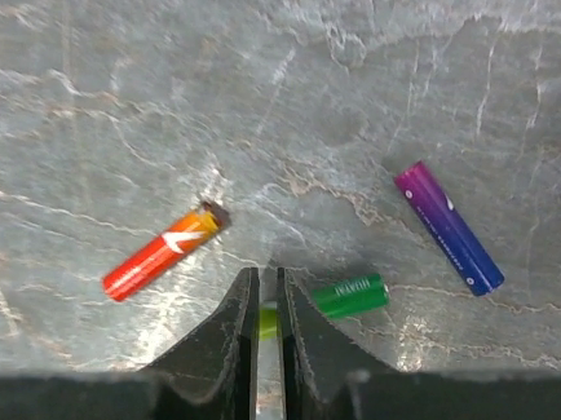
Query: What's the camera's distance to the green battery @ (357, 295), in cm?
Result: about 15.2 cm
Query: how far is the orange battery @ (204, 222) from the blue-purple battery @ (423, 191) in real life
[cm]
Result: about 6.6 cm
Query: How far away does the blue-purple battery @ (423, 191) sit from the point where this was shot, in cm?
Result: about 14.7 cm
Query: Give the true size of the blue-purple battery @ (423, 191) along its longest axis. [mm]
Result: about 42 mm
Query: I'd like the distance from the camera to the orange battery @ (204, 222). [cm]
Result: about 15.5 cm
